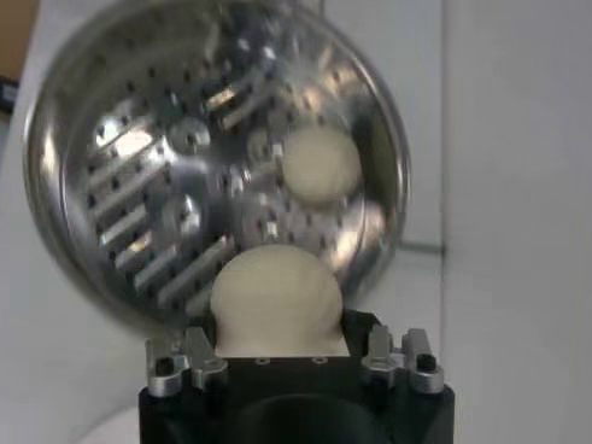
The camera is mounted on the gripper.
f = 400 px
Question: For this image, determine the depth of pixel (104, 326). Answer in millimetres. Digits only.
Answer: 447

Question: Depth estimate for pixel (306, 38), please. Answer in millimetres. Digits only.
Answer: 358

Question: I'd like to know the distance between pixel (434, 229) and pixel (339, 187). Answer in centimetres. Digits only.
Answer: 28.9

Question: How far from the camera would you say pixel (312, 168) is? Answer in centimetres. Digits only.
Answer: 35.0

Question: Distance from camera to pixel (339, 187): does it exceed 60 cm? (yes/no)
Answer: no

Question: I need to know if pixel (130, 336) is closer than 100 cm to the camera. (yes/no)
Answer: yes

